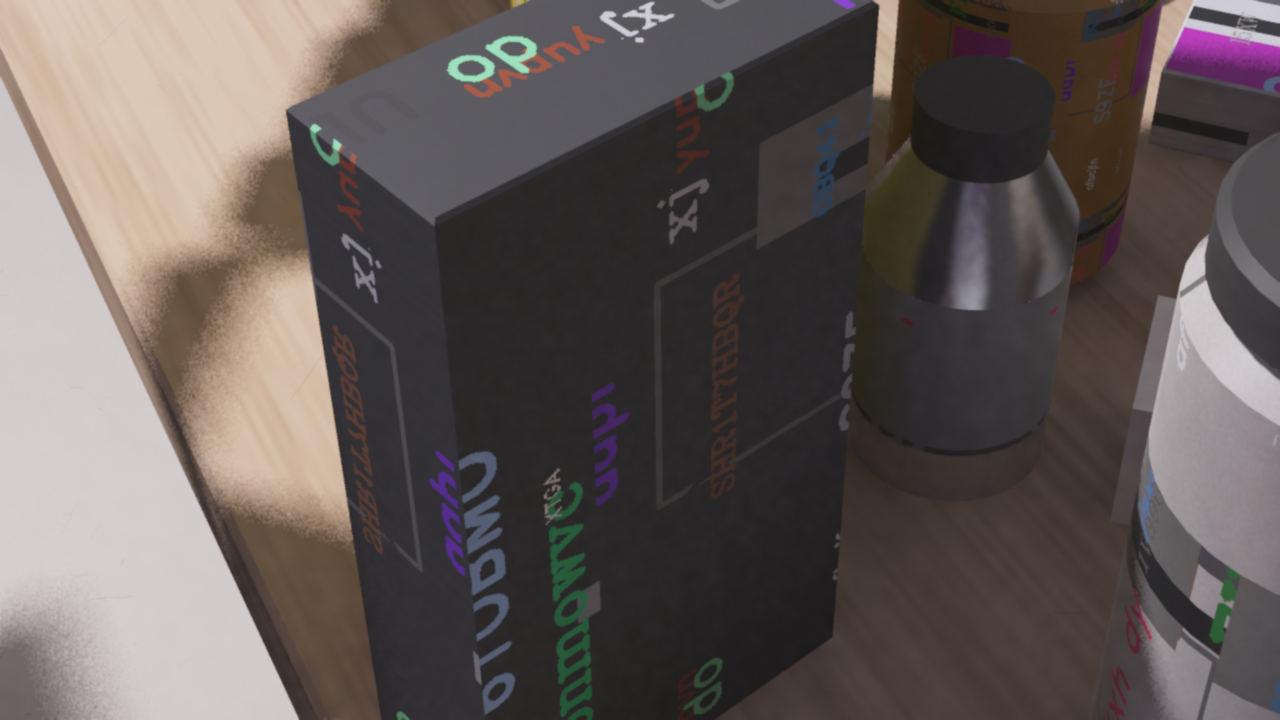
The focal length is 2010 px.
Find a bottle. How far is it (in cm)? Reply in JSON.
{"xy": [963, 286], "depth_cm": 43.8}
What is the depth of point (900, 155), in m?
0.447
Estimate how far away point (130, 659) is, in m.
1.461
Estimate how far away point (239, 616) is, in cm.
149.0
